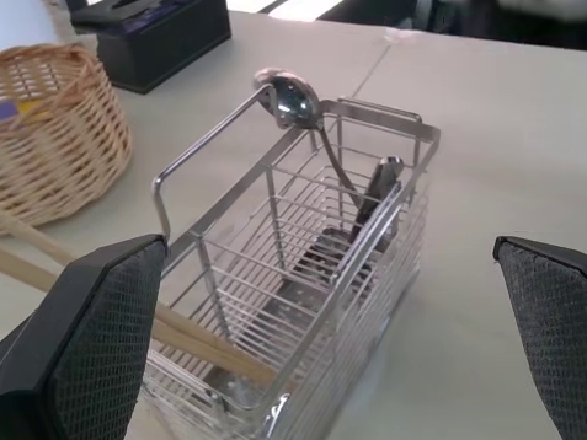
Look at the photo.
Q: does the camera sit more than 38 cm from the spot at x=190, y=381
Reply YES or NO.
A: NO.
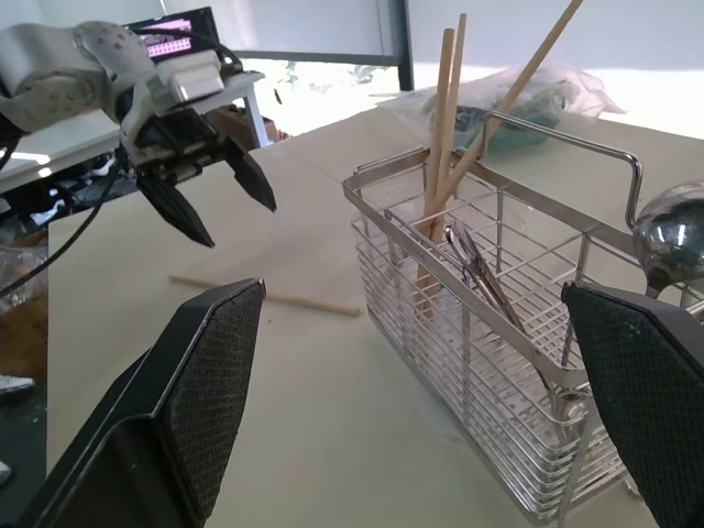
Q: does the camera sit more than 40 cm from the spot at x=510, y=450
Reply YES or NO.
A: NO.
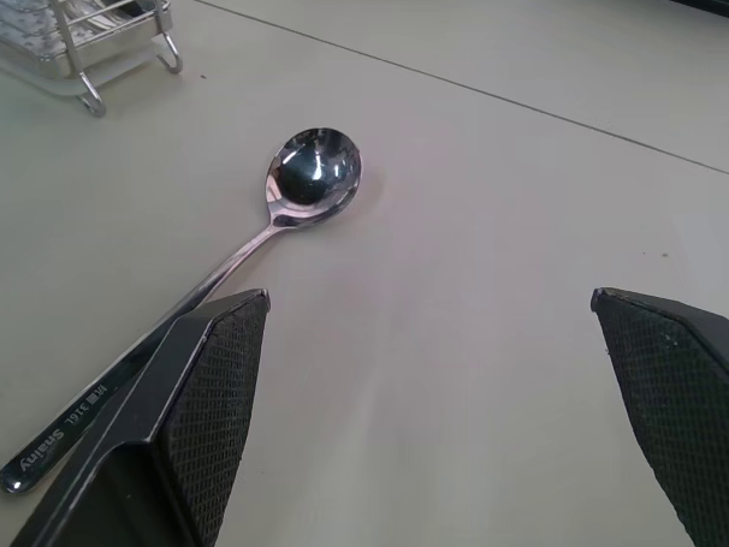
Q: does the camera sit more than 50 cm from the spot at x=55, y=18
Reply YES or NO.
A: NO.
